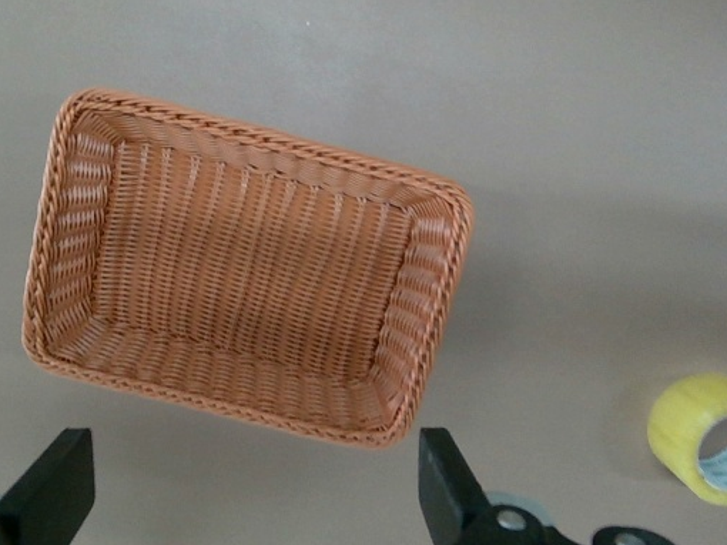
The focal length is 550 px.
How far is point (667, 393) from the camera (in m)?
0.54
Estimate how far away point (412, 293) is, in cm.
49.1
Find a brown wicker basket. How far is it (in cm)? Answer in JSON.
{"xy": [254, 274], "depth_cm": 51.2}
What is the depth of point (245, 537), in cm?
56.4
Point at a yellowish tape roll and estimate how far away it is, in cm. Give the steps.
Location: (704, 400)
Edge pixels: (695, 375), (695, 492)
Apparent size = 492 - 375 = 117 px
True size ≈ 10.6 cm
Distance = focal length · true size / apparent size = 550 · 10.6 / 117 = 49.8 cm
